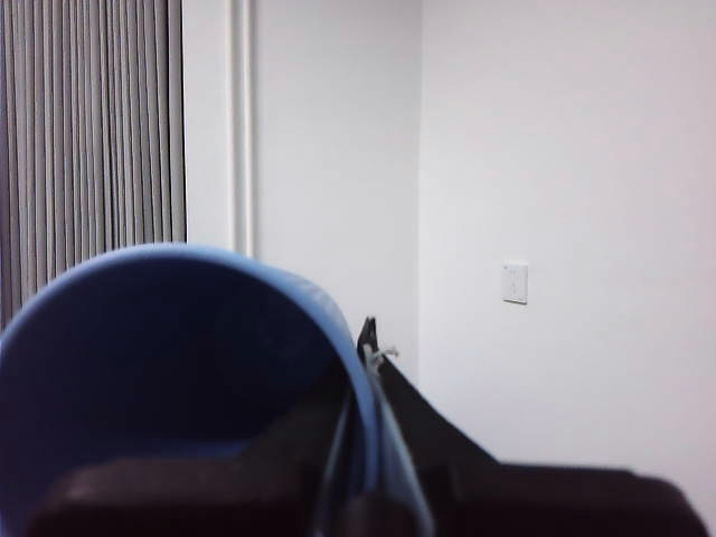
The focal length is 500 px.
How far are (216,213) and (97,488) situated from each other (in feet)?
4.846

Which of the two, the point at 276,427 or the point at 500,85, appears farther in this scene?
the point at 500,85

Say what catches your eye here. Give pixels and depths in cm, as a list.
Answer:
- darker cup (133, 369): 15.4 cm

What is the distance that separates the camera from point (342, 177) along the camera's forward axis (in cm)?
147.3

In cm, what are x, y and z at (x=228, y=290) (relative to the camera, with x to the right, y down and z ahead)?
(-5.0, 0.9, 18.4)

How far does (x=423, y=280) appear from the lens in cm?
152.5

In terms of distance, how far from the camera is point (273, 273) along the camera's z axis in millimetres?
104

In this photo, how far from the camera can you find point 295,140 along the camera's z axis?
56.46 inches

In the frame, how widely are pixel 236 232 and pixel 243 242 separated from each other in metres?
0.033

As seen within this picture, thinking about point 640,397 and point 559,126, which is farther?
point 559,126

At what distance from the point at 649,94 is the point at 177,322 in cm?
95.1

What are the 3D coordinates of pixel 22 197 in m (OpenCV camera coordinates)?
(-1.124, -0.228, 1.655)

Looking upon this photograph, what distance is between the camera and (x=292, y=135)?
1.432 m

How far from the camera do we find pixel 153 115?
1563 millimetres

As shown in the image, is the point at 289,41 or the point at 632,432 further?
the point at 289,41

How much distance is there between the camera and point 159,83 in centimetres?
154.4

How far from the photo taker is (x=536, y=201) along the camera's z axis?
1111 mm

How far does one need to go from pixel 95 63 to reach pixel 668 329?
1.729 m
